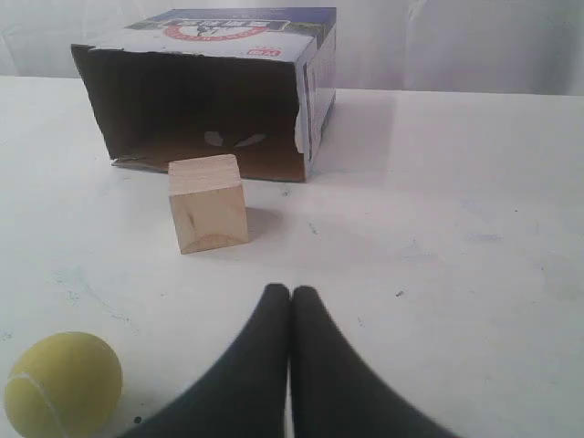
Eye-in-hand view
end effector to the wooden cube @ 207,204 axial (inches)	9.8
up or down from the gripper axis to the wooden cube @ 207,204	down
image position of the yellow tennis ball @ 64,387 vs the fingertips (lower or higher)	lower
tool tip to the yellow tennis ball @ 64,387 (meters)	0.177
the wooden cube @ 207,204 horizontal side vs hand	left
